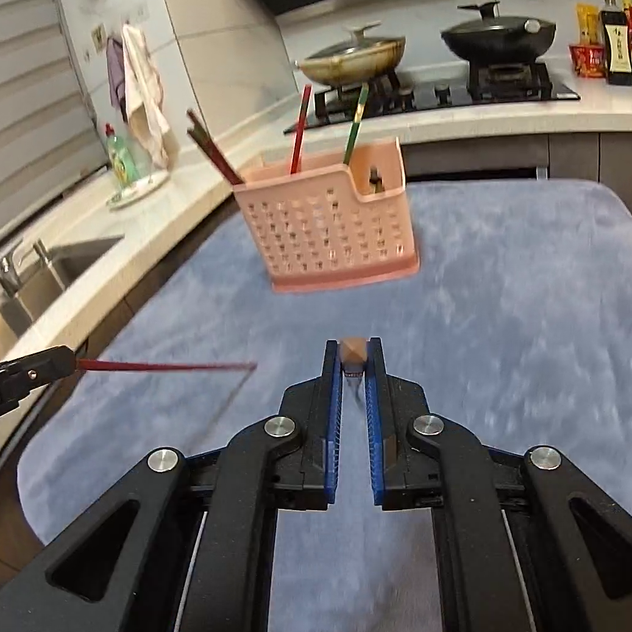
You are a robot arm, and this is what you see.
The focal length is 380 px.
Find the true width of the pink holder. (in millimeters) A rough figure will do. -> The pink holder is roughly 180mm across.
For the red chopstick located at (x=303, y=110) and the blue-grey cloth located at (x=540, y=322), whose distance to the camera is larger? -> Depth comparison of the red chopstick located at (x=303, y=110) and the blue-grey cloth located at (x=540, y=322): the farther is the red chopstick.
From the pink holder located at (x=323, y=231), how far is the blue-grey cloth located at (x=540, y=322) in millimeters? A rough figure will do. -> The vector from the pink holder located at (x=323, y=231) to the blue-grey cloth located at (x=540, y=322) has a length of 248mm.
